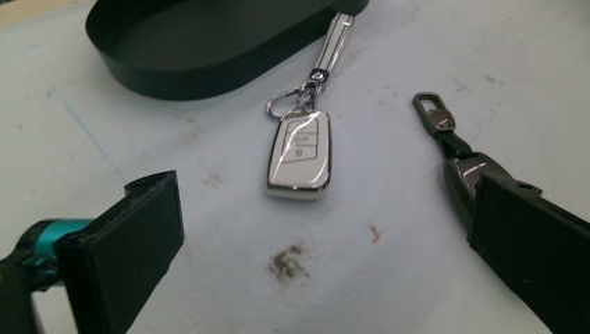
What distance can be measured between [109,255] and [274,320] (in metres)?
0.12

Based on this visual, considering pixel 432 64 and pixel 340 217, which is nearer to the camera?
pixel 340 217

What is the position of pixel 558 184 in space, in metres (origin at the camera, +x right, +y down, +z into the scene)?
(0.181, 0.012, 0.206)

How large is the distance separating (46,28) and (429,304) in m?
0.38

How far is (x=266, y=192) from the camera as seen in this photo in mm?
194

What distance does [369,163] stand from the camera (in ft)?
0.69

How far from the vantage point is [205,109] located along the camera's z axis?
23.0cm

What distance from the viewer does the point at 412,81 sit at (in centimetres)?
25.7

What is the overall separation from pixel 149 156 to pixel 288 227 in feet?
0.35

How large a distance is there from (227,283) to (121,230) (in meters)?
0.11

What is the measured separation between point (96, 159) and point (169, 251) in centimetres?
15.6

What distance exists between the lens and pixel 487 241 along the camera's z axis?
0.09 meters

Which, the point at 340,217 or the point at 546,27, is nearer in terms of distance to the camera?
the point at 340,217

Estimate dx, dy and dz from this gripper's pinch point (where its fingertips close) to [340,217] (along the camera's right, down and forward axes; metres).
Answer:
(0.018, 0.024, 0.073)

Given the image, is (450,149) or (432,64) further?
(432,64)

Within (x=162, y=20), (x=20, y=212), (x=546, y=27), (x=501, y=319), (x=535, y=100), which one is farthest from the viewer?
(x=546, y=27)

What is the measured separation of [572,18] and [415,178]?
11.64 inches

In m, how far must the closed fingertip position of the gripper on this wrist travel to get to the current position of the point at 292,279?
0.08

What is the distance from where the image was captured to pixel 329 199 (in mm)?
193

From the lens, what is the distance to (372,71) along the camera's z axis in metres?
0.26

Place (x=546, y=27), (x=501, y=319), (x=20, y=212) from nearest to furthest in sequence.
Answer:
(x=501, y=319) < (x=20, y=212) < (x=546, y=27)

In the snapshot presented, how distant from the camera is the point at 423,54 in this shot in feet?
0.91

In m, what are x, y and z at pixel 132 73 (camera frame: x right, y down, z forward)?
(-0.117, -0.068, 0.215)

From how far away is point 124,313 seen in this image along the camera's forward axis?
6.4cm

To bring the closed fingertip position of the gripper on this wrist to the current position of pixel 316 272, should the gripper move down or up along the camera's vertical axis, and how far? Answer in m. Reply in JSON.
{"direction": "down", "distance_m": 0.051}

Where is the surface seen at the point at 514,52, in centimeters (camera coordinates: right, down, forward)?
(20.9, -11.0, 28.5)

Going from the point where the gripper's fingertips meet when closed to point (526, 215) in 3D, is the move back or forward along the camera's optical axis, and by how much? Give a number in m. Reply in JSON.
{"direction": "back", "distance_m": 0.039}
